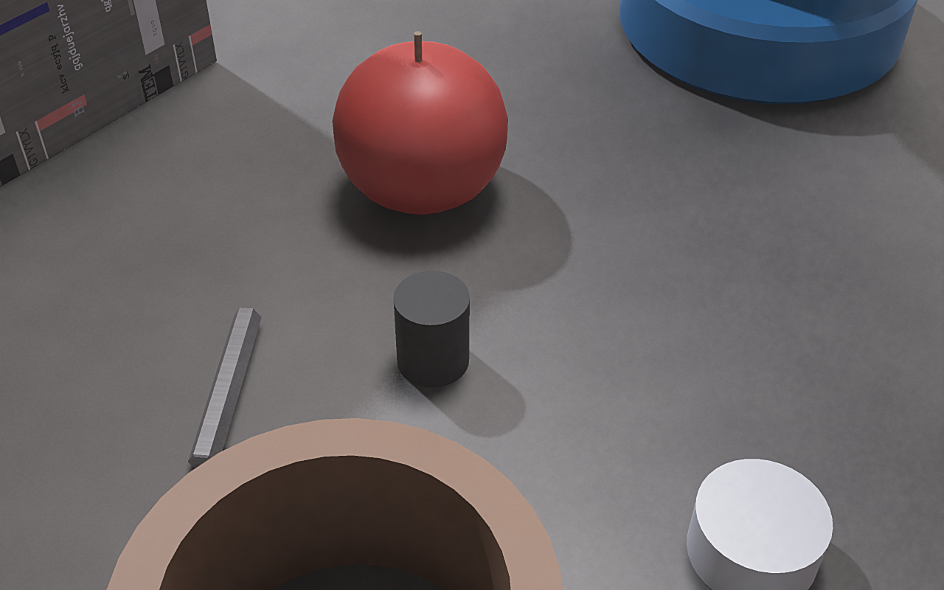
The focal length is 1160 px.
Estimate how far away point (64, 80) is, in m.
0.416
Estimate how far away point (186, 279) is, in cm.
38.4
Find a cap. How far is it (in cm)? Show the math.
Position in the image: (758, 528)
Opposite edges: (690, 524), (832, 524)
Size in the image = 832 − 690 = 142 px
Actual size ≈ 3.6 cm
Distance = focal length × actual size / size in the image = 1160 × 3.6 / 142 = 29.4 cm
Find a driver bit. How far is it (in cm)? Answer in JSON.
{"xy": [226, 387], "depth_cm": 34.2}
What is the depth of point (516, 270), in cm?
38.9
